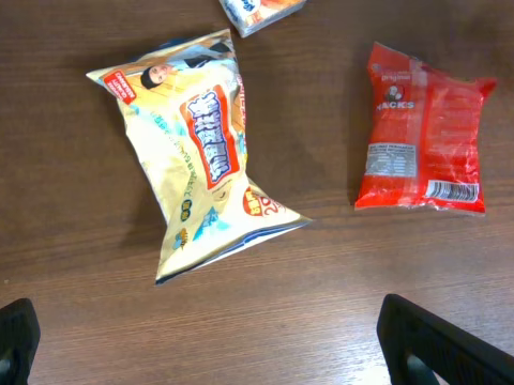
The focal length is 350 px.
the snack bag at column 178, row 89 left or right of hand	left
the packet at column 258, row 15 height off gripper centerline, wrist view (cm; count up as positive)	+8.0
the packet at column 258, row 15 L/R of the jaws	right
forward reach from the gripper tips to the snack bag at column 178, row 89 (cm)	22.2
the packet at column 258, row 15 depth estimate (cm)	32.8
